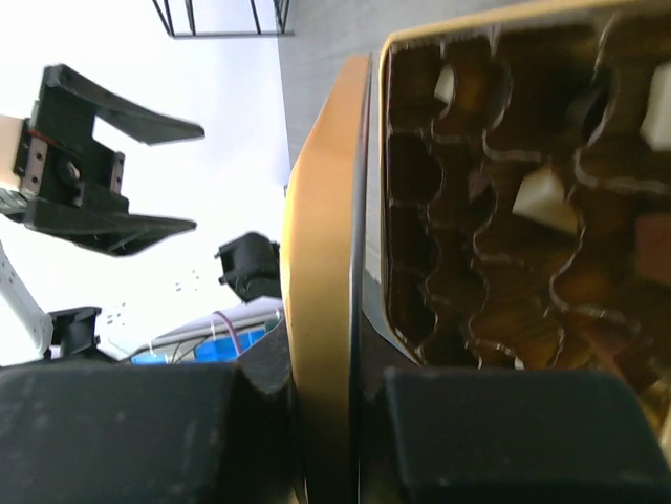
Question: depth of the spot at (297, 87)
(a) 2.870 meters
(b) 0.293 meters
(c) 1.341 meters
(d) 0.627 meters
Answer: d

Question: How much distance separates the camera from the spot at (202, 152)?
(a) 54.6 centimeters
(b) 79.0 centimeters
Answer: b

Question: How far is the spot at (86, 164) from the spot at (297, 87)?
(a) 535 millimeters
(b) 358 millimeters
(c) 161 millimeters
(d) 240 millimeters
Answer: b

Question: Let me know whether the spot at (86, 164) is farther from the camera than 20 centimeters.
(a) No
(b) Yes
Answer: b

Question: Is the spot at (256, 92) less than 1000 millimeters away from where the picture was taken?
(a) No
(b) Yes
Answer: b

